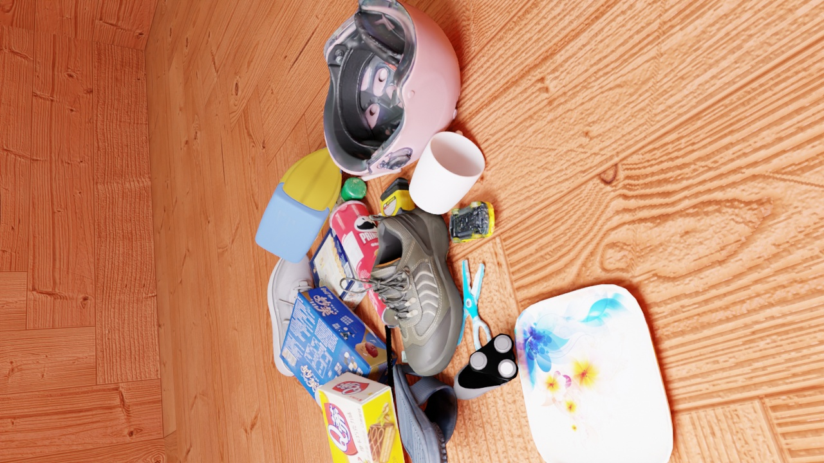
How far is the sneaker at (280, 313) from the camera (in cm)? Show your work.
Edges: (306, 256), (281, 373)
Real size across the view ≈ 24.3 cm
Size in pixels = √((306 - 281)² + (373 - 256)²) = 120 px
Focal length ≈ 590 px
Distance = focal length · real size / size in pixels = 590 · 24.3 / 120 = 119.5 cm
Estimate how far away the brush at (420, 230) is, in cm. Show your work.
Edges: (378, 234), (448, 234)
Real size across the view ≈ 11.1 cm
Size in pixels = 448 - 378 = 70 px
Distance = focal length · real size / size in pixels = 590 · 11.1 / 70 = 93.6 cm
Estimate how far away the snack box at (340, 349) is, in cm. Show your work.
Edges: (315, 287), (314, 398)
Real size across the view ≈ 19.3 cm
Size in pixels = √((315 - 314)² + (398 - 287)²) = 111 px
Distance = focal length · real size / size in pixels = 590 · 19.3 / 111 = 102.6 cm
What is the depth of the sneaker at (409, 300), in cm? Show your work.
Edges: (397, 214), (436, 374)
Real size across the view ≈ 22.4 cm
Size in pixels = √((436 - 397)² + (374 - 214)²) = 165 px
Distance = focal length · real size / size in pixels = 590 · 22.4 / 165 = 80.1 cm
